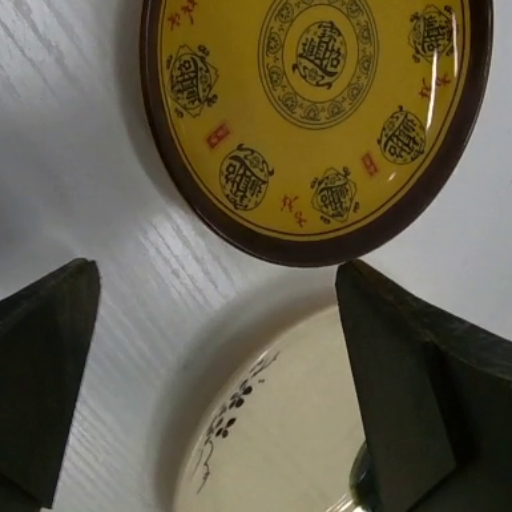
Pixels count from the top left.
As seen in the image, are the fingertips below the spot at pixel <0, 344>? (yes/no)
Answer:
No.
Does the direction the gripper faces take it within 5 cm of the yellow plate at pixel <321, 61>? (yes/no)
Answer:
yes
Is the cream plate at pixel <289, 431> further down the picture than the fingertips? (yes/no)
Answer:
Yes.
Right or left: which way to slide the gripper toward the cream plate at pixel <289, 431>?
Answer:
Looks like right.
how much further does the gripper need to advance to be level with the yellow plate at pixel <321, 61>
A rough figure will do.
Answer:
8 cm forward.
